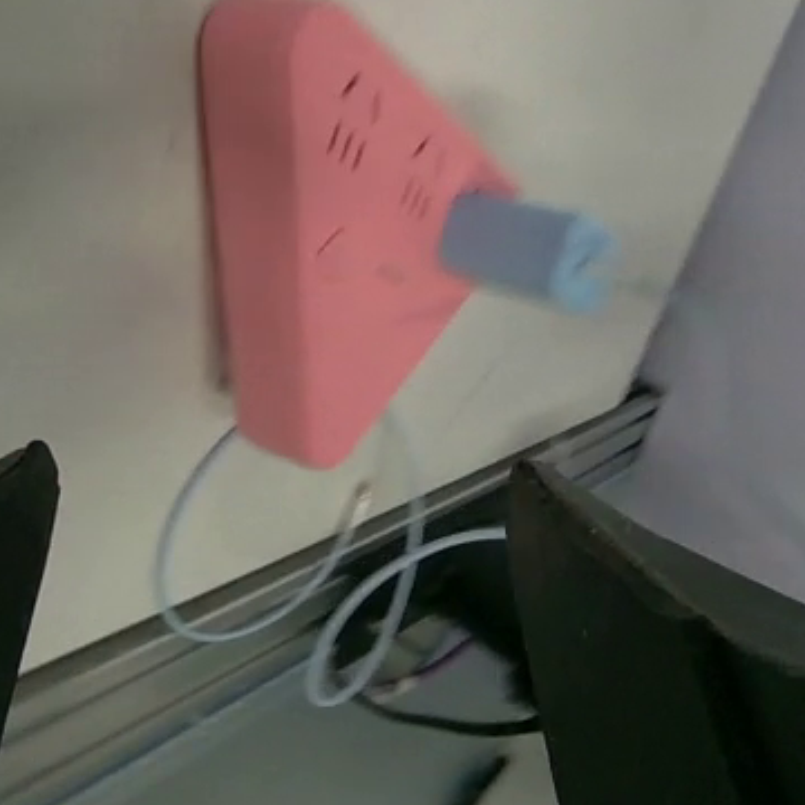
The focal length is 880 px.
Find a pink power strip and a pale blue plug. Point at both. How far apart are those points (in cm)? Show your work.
Pink power strip: at (341, 164), depth: about 23.2 cm
Pale blue plug: at (533, 251), depth: about 26.7 cm
Difference in the image plane: about 6.2 cm
Depth difference = 26.7 - 23.2 = 3.5 cm
Distance = sqrt(difference in the image plane^2 + depth difference^2) = sqrt(6.2^2 + 3.5^2) = 7.1 cm
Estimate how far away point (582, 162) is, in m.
0.42
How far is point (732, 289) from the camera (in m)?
0.66
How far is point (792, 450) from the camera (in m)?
0.65
